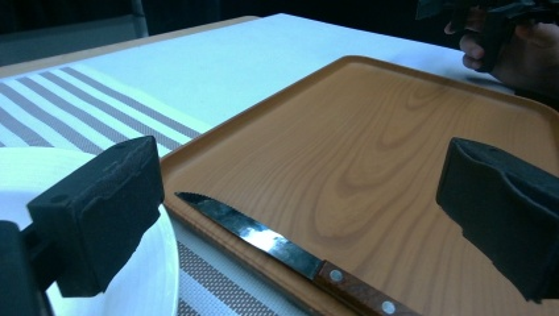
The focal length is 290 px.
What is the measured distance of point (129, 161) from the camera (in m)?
0.072

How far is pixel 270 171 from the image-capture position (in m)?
0.222

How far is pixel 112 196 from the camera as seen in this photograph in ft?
0.212

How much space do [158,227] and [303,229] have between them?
86 mm

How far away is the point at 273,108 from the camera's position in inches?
11.89

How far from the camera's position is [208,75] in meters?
0.374

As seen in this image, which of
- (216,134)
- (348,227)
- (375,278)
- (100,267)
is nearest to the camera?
(100,267)

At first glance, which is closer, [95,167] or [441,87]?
[95,167]

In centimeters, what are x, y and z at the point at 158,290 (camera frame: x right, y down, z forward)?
(-4.8, 5.2, 11.2)

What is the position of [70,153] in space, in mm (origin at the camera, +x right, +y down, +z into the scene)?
(-126, -3, 171)

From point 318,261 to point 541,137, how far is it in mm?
302

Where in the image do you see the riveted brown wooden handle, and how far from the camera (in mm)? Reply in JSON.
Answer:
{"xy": [351, 285], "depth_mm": 143}

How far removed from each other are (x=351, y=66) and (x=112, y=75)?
32.6cm

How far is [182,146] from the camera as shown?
22.1 cm

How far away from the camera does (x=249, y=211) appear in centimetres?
18.8

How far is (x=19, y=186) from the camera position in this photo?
0.522 feet

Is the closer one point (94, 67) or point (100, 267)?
point (100, 267)
